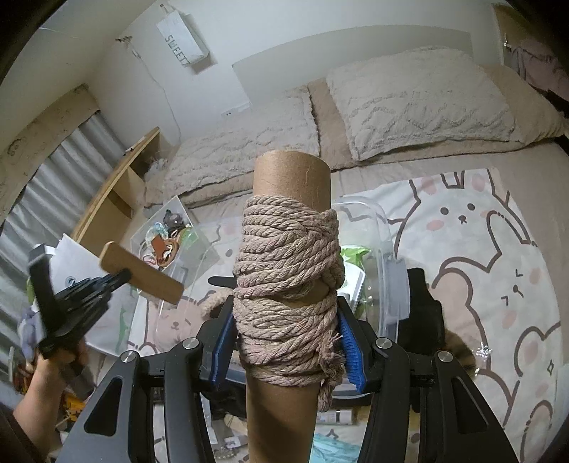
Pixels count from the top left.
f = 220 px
Prompt: depth of the container at (386, 245)
Response: Depth: 0.254 meters.

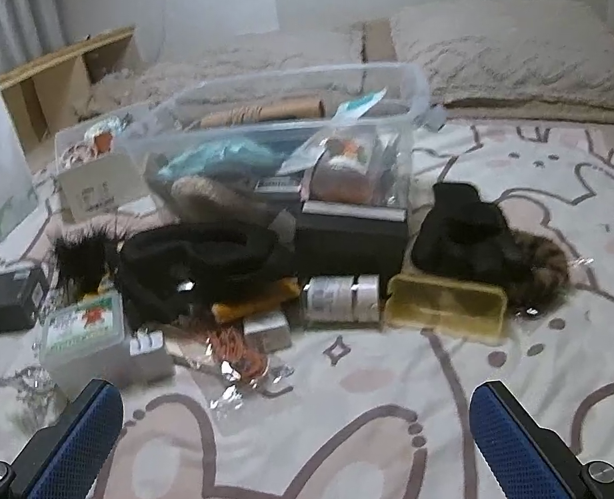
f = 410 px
Prompt: depth of the small jar at (337, 301)
Response: Depth: 0.410 meters.

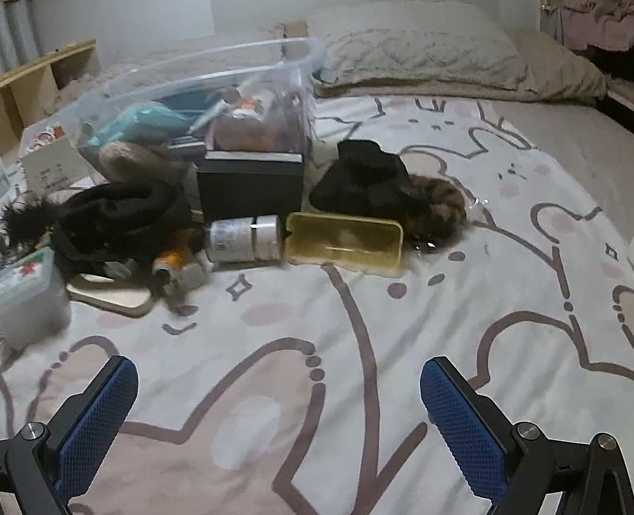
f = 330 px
Prompt: depth of the white jar at (245, 237)
Response: Depth: 0.342 meters.

